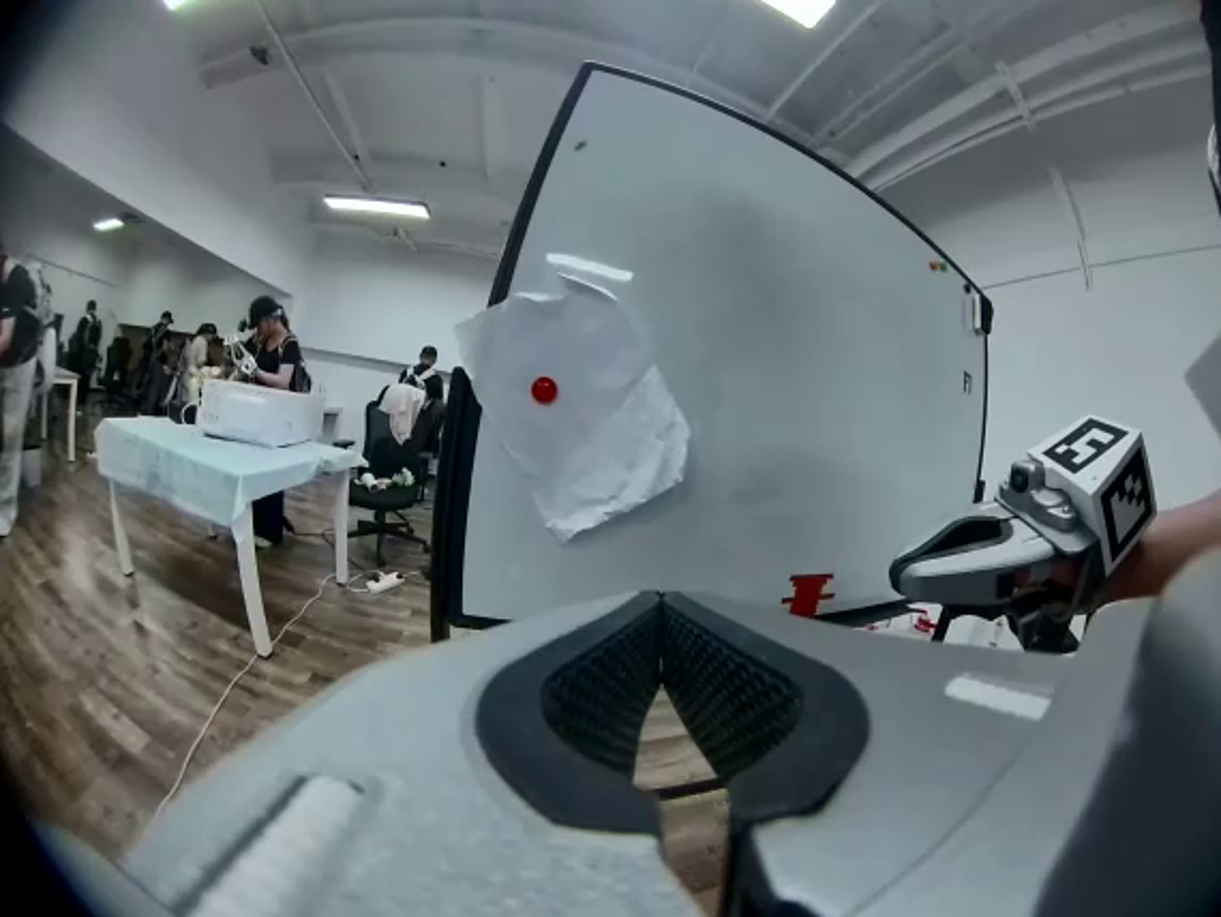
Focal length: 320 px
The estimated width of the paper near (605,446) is 0.21 m.
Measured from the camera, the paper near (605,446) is 0.39 m away.
